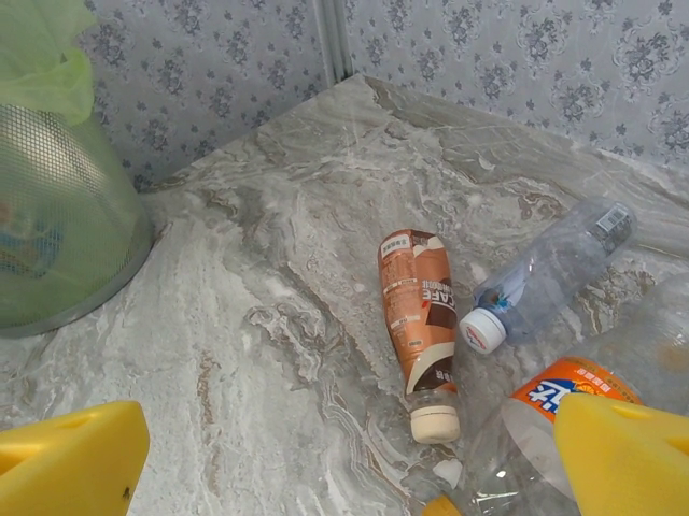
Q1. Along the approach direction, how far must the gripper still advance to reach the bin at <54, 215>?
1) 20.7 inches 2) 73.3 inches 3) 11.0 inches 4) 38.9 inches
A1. 3

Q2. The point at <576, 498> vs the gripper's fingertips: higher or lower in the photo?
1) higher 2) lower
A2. 2

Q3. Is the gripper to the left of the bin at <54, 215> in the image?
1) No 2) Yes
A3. 1

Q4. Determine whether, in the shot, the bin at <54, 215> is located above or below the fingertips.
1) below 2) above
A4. 2

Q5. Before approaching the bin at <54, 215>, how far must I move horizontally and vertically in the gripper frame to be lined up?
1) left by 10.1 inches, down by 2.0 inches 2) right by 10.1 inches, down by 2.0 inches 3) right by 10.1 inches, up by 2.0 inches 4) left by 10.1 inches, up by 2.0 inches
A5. 1

